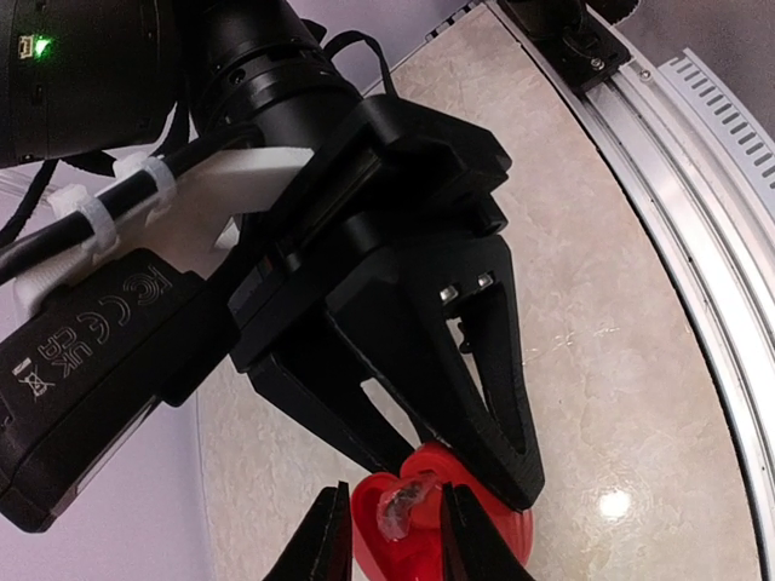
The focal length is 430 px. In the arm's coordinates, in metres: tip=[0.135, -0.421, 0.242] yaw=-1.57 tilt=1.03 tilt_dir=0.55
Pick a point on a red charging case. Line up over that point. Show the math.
Red charging case: pixel (418, 533)
Spot straight below the gripper: (394, 502)
Gap right in the image: about -0.001 m
Gap up in the image: about -0.009 m
Image right, in the arm's axes = (cos(yaw), sin(yaw)) = (cos(-1.57), sin(-1.57)) = (0.001, -1.000)
Image up, in the arm's axes = (-sin(yaw), cos(yaw)) = (1.000, 0.001)
Move = gap right * image right + gap up * image up = -0.001 * (0.001, -1.000) + (-0.009) * (1.000, 0.001) = (-0.009, 0.001) m
New position = tip + move = (0.135, -0.421) + (-0.009, 0.001) = (0.126, -0.420) m
Length of the move = sqrt((-0.009)^2 + 0.001^2) = 0.009 m
Lined up to begin with (within 0.02 m)? 0.009 < 0.02, so yes
